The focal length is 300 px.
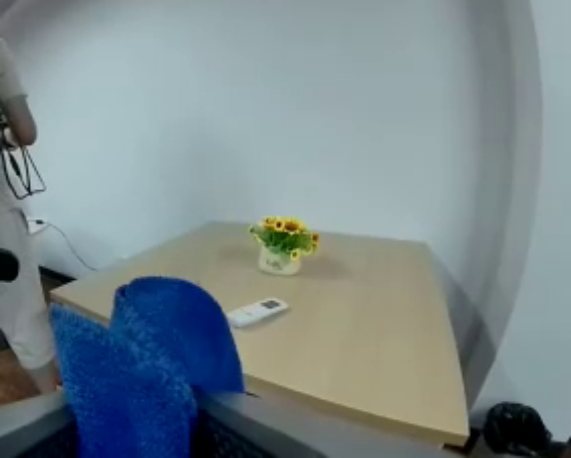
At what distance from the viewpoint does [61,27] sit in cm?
160.0

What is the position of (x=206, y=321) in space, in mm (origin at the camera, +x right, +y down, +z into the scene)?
(-27, 34, 107)

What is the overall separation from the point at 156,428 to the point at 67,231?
266.6 centimetres

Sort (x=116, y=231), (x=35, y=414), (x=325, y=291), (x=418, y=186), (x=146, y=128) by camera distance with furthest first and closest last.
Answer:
(x=116, y=231)
(x=146, y=128)
(x=418, y=186)
(x=325, y=291)
(x=35, y=414)

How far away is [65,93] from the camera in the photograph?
1.744 m

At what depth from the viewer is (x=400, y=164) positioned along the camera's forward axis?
1.309 m

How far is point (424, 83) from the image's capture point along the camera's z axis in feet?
3.944

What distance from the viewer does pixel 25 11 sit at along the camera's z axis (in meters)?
1.646

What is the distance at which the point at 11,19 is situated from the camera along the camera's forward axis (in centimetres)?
171.7

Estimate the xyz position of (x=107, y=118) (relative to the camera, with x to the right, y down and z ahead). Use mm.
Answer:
(-1092, -757, 1686)

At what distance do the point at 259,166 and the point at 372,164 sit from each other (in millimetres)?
509

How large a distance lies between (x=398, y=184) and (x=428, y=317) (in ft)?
2.328

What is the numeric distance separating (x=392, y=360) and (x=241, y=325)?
1.013 feet

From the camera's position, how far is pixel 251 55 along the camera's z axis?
1.365 meters

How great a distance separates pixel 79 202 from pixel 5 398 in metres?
1.524

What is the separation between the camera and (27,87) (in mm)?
1856

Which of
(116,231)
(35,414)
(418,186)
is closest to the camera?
(35,414)

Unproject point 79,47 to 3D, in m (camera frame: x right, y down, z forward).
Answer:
(-1.295, -1.319, 1.605)

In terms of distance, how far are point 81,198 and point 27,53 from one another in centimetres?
145.0

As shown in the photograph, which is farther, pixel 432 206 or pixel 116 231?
pixel 116 231

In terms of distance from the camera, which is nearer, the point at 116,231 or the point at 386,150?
the point at 386,150

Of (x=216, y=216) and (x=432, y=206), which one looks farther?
(x=216, y=216)

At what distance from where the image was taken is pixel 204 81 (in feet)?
4.790
